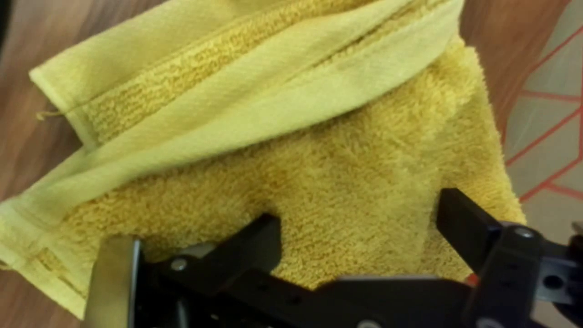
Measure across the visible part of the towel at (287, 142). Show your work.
Physical span ≈ 17.9 cm
Opposite edges: (58, 165), (494, 123)
Span in pixels = √((494 - 58)² + (165 - 123)²) = 438 px
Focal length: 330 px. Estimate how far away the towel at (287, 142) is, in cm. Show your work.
Depth = focal length · physical span / span in pixels = 330 · 17.9 / 438 = 13.5 cm
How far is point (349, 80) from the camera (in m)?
0.128
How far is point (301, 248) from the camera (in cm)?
15.0
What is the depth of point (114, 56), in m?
0.111
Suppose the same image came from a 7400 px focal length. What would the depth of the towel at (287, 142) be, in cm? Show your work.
Depth = focal length · physical span / span in pixels = 7400 · 17.9 / 438 = 302.4 cm
